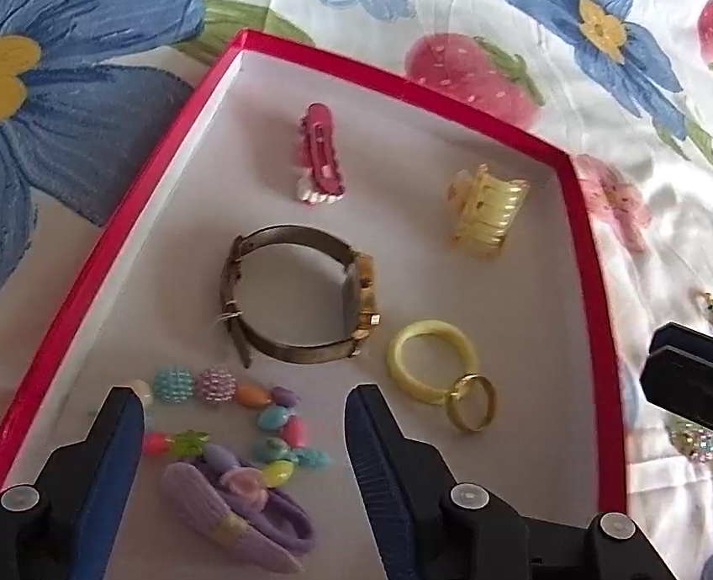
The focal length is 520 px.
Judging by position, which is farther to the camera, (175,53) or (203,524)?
(175,53)

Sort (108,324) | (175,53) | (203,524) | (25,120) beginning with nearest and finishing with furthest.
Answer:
(203,524), (108,324), (25,120), (175,53)

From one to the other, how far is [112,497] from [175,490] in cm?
6.6

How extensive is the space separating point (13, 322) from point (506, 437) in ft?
0.638

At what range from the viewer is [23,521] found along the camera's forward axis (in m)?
0.062

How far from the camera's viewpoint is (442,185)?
27.4 centimetres

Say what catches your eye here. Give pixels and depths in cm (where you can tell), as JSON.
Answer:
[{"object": "red-rimmed box", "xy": [155, 252], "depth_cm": 19.2}, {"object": "bead bracelet", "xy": [236, 415]}, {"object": "watch", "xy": [303, 297], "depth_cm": 20.7}, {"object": "yellow ring", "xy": [430, 356]}, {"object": "gold ring", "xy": [473, 404]}, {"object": "pink hair clip", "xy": [320, 154], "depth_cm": 24.6}]

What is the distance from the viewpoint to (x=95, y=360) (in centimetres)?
15.9

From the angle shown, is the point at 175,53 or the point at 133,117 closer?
the point at 133,117

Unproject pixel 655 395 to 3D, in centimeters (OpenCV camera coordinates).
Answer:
(10.4, 3.6, 15.3)

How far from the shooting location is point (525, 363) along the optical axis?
22.9cm

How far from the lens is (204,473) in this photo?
0.144 meters

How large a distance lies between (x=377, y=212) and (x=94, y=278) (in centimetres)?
13.7

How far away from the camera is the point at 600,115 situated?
1.287 feet

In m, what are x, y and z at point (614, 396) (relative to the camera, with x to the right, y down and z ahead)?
(0.114, 0.046, 0.203)

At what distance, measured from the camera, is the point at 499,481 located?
19.2cm

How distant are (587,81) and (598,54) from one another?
9.9 cm

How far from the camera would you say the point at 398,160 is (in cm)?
27.3
